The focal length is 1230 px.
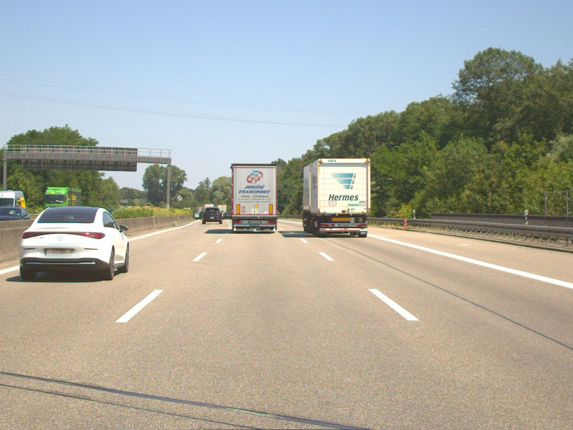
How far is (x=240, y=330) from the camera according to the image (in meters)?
15.8

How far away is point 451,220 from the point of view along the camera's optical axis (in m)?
77.2

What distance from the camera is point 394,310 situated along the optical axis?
61.7 feet

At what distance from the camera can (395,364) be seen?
40.7 feet

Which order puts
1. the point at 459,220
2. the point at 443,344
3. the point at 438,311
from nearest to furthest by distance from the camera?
the point at 443,344, the point at 438,311, the point at 459,220

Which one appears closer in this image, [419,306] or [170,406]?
[170,406]

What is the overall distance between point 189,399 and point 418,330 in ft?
20.7

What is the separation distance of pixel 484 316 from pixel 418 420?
885 cm

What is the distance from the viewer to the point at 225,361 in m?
12.6

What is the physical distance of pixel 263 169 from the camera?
220 feet

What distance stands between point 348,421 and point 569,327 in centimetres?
794

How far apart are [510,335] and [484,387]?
4.40 metres

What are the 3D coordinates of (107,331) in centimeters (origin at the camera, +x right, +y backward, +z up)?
(-226, -1547, -146)

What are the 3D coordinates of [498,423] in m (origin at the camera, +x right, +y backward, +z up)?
(1.53, -8.90, -1.50)

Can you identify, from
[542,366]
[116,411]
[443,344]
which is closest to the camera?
[116,411]

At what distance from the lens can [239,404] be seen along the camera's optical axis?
32.2ft

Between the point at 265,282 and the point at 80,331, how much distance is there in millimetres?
10812

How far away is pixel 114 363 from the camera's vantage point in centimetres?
1234

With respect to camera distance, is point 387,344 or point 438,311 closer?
point 387,344

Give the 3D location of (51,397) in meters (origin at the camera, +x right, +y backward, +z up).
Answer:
(-1.93, -10.07, -1.49)

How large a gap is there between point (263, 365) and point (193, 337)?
2.87 m

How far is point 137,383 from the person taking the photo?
11.0m

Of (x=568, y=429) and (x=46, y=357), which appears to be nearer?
(x=568, y=429)
